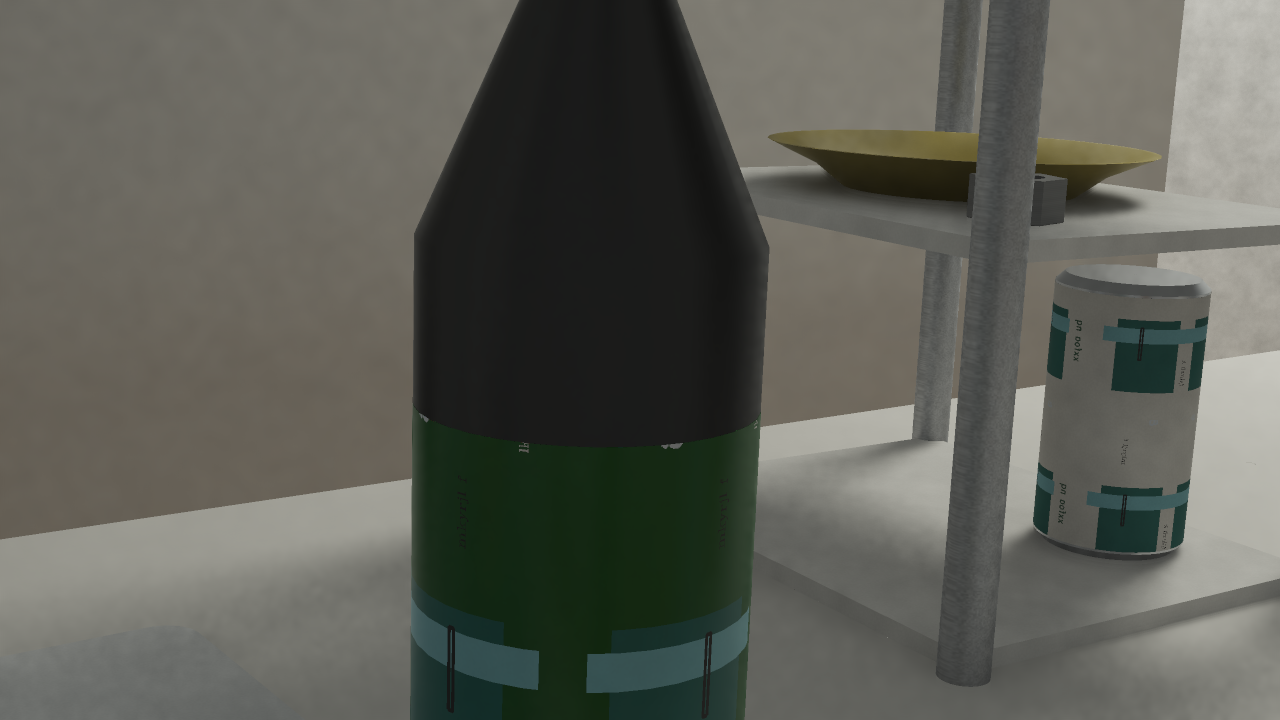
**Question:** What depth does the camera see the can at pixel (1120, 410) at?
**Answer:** 0.69 m.

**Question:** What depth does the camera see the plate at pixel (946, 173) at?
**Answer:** 0.67 m.

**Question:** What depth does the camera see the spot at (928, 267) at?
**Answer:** 0.89 m.

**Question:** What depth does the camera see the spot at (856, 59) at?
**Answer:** 1.23 m.

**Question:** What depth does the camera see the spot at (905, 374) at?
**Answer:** 1.33 m.

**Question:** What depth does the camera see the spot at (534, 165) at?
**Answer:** 0.32 m.

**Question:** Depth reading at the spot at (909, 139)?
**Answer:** 0.81 m.

